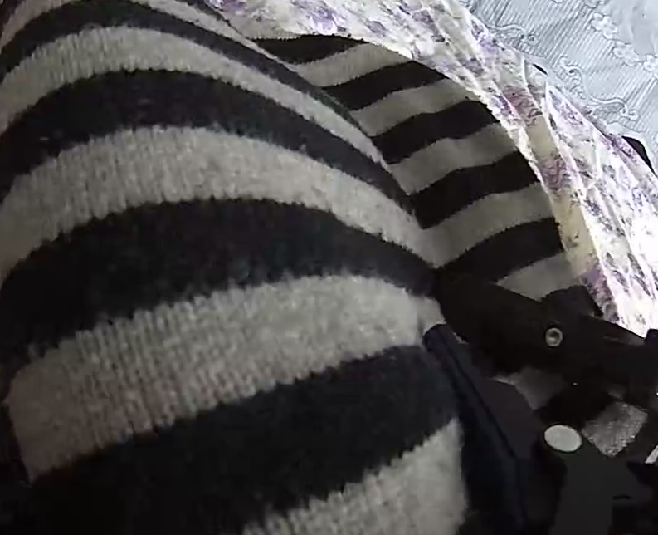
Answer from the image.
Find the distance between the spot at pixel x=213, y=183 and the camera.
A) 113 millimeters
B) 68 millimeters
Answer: B)
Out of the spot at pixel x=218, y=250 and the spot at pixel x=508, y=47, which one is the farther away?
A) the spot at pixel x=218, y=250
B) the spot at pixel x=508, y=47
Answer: B)
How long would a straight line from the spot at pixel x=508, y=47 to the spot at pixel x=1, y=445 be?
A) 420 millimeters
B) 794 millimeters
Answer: B)
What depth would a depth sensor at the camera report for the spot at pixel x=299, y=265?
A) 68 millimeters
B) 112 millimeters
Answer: A)
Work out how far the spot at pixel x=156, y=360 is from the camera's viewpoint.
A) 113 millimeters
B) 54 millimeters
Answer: B)
